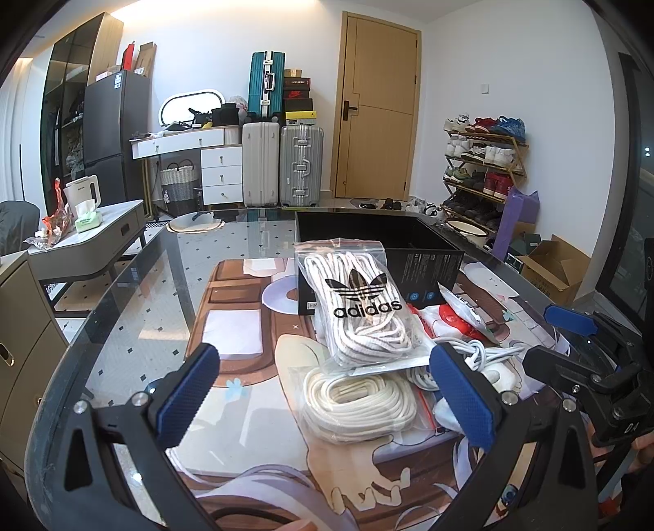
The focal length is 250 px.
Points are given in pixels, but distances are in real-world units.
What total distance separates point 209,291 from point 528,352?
30.5cm

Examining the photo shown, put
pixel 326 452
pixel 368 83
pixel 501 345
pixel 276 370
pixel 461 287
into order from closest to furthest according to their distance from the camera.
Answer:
pixel 326 452, pixel 276 370, pixel 501 345, pixel 461 287, pixel 368 83

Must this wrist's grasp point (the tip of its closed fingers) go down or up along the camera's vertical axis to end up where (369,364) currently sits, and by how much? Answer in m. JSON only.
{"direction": "down", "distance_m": 0.023}

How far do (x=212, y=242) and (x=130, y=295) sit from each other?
18.8 cm

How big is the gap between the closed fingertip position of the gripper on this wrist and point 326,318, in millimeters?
30

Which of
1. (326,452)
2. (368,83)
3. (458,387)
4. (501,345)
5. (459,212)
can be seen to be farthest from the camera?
(368,83)

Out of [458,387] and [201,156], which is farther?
[201,156]

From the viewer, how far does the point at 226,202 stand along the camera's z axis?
1.95m

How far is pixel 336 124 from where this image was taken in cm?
220.3

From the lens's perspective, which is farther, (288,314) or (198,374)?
(288,314)

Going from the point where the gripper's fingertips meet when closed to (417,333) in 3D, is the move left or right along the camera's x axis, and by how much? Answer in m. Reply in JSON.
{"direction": "right", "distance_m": 0.071}

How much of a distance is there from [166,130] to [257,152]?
0.84 meters

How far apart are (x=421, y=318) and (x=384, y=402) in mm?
110

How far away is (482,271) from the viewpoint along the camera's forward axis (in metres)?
0.37

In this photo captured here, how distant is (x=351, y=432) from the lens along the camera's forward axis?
0.13 metres

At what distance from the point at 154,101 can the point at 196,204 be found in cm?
124.9

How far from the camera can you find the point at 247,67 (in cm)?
166.8

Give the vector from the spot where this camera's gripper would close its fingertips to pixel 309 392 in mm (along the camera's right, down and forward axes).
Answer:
(-10, 43, 17)

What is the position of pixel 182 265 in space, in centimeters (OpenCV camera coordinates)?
(-21.4, -0.9, 33.3)

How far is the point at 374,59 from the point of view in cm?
186.2

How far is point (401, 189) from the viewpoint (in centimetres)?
270.0

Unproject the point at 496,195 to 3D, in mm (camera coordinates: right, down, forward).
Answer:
(1107, -492, 1303)

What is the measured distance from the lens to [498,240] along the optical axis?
130.0 cm

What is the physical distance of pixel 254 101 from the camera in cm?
158.6

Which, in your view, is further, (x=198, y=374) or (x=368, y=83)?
(x=368, y=83)

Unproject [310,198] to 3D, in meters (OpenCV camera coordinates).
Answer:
(-0.123, -0.618, 2.056)

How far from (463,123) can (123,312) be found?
2082 mm
